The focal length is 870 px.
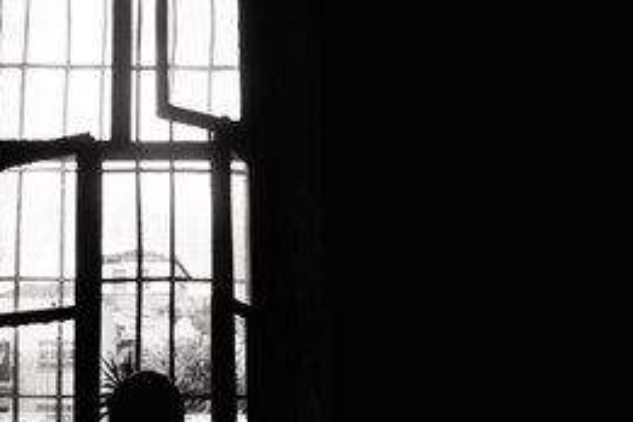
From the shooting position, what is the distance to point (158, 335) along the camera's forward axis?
2528mm

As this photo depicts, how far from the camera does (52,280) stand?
256 cm

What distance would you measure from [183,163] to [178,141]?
0.23 feet

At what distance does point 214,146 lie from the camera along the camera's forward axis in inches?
98.6

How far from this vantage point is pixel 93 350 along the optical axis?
2146mm

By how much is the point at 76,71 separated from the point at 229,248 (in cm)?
89

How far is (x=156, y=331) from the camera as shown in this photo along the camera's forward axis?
99.6 inches

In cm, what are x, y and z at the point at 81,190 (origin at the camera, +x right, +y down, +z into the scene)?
(-64, -6, 232)

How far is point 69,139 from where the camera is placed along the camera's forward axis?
240cm

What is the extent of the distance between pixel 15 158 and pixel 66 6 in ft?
1.99

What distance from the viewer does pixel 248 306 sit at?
245 cm

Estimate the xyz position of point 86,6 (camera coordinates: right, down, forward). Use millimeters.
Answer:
(-762, -687, 2845)

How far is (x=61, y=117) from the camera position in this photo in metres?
2.72

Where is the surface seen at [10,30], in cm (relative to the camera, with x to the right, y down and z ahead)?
(-99, -59, 275)

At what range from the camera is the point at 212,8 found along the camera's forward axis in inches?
113
